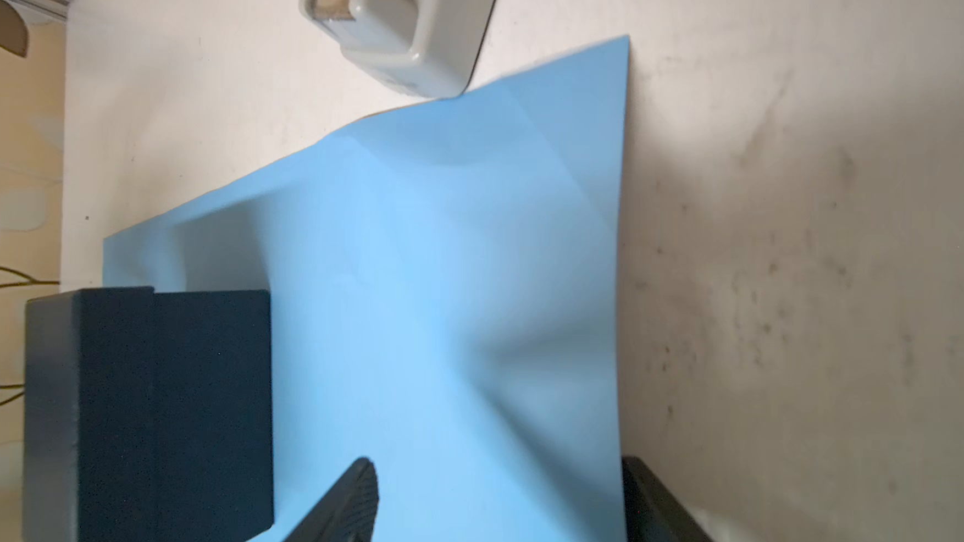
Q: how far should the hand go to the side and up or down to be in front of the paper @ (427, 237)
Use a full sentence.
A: Along its own axes, the gripper should go toward the paper @ (427, 237) by 0.025 m left and 0.032 m up.
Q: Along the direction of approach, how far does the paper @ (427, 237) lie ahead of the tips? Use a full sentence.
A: The gripper's remaining advance to be level with the paper @ (427, 237) is 0.073 m.
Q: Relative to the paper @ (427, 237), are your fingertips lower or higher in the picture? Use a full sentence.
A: The fingertips are lower in the picture.
